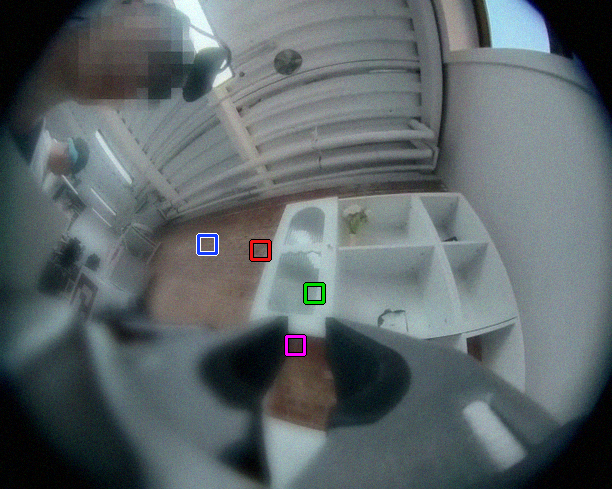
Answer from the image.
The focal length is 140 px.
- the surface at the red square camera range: 1176 mm.
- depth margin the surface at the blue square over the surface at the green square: 993 mm.
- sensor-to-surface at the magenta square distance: 672 mm.
